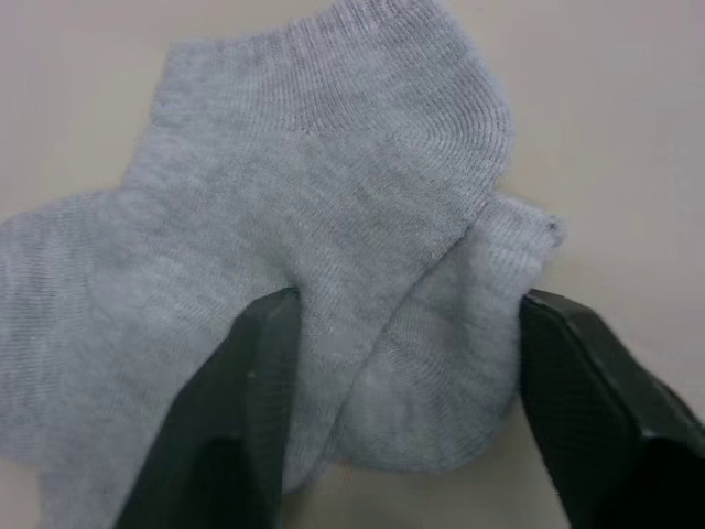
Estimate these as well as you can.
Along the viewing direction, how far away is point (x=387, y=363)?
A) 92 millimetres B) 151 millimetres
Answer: A
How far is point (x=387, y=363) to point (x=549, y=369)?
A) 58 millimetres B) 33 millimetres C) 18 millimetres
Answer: B
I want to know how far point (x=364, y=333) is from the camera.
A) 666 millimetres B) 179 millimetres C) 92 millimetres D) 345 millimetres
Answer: C
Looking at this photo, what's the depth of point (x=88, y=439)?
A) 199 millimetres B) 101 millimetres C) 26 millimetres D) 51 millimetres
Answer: B
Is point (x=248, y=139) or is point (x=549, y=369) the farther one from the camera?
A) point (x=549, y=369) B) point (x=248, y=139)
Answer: B
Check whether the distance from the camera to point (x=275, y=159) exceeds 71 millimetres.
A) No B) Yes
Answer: B
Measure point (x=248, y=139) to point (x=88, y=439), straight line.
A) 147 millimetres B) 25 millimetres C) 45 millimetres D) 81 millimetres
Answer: D
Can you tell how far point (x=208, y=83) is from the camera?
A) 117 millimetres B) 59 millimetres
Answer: A
